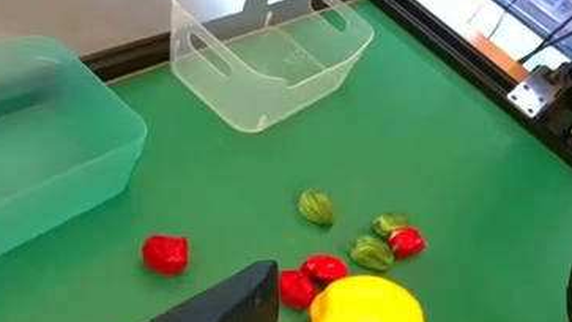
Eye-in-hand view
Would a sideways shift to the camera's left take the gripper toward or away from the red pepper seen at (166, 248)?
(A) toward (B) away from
(A) toward
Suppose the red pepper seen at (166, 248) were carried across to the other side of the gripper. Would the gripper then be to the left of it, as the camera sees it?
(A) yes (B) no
(A) yes
